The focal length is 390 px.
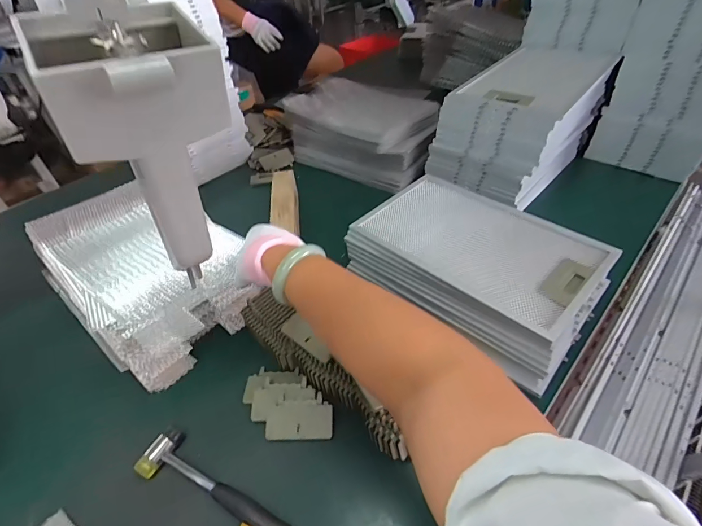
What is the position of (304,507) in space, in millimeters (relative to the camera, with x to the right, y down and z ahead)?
(-53, 277, 444)

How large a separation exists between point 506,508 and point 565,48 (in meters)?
0.923

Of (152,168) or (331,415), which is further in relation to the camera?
(331,415)

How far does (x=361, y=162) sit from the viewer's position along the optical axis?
0.915m

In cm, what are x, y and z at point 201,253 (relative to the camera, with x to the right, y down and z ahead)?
(-8.0, -0.5, 20.8)

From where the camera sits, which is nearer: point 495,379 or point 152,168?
point 152,168

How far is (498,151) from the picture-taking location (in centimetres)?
70.1

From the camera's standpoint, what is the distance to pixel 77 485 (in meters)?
0.477

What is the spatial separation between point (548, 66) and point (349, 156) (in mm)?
440

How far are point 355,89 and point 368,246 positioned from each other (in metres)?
0.593

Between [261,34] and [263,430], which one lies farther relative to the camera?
[261,34]

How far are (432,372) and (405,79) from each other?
56.43 inches

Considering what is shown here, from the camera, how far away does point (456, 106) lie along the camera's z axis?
721mm

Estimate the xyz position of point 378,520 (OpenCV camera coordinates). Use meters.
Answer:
(0.030, 0.281, 0.427)

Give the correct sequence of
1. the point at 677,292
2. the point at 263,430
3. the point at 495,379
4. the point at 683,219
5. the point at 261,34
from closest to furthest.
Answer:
the point at 495,379, the point at 263,430, the point at 677,292, the point at 683,219, the point at 261,34

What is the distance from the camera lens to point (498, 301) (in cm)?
49.0

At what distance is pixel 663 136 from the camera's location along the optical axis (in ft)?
2.580

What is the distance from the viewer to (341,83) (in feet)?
3.374

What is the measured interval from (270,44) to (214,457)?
1.392 meters

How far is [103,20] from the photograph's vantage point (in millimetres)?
163

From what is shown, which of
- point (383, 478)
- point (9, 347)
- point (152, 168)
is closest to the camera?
point (152, 168)

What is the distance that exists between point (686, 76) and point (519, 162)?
1.043ft

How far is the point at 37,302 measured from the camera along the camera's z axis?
25.57 inches
